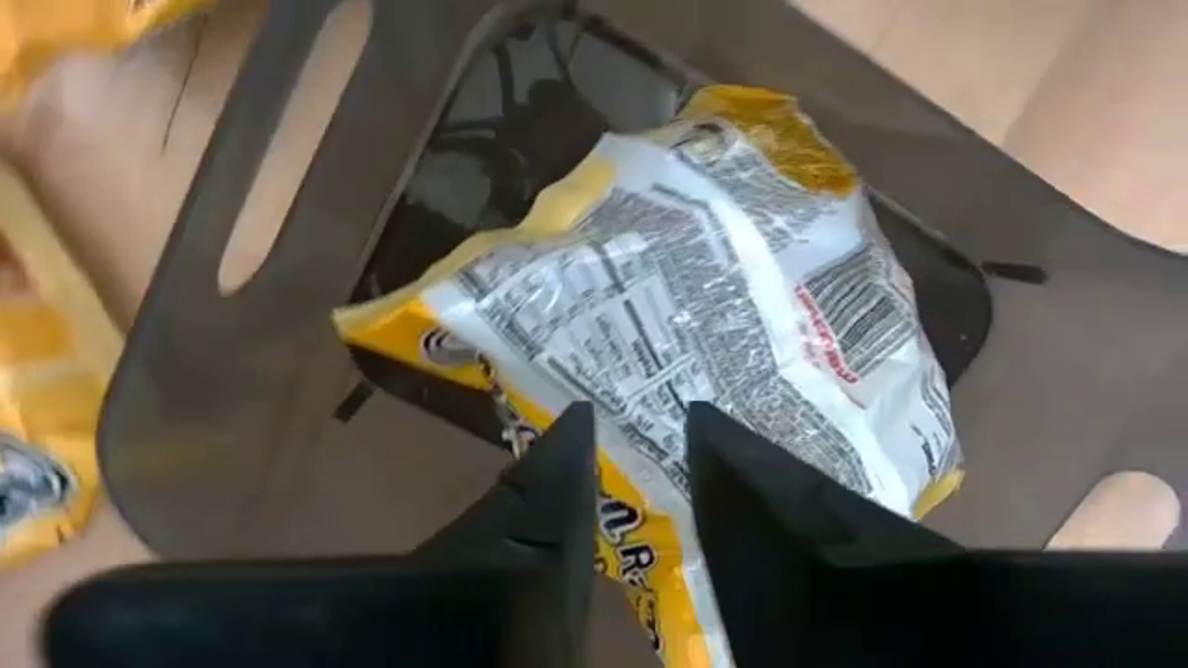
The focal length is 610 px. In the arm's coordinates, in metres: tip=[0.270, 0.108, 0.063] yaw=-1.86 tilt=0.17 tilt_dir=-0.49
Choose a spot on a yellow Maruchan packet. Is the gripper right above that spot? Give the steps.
Yellow Maruchan packet: at (60, 336)
Spot straight below the gripper: (647, 435)
Gap right in the image ≈ -0.138 m
Gap up in the image ≈ 0.011 m
Image right, in the arm's axes = (cos(yaw), sin(yaw)) = (cos(-1.86), sin(-1.86)) = (-0.285, -0.958)
Image up, in the arm's axes = (-sin(yaw), cos(yaw)) = (0.958, -0.285)
Move = gap right * image right + gap up * image up = -0.138 * (-0.285, -0.958) + 0.011 * (0.958, -0.285) = (0.050, 0.129) m
Goal = tip + move = (0.270, 0.108) + (0.050, 0.129) = (0.320, 0.237) m
Length of the move = sqrt(0.050^2 + 0.129^2) = 0.138 m
Lined up (within 0.02 m)? 0.138 >= 0.02, so no
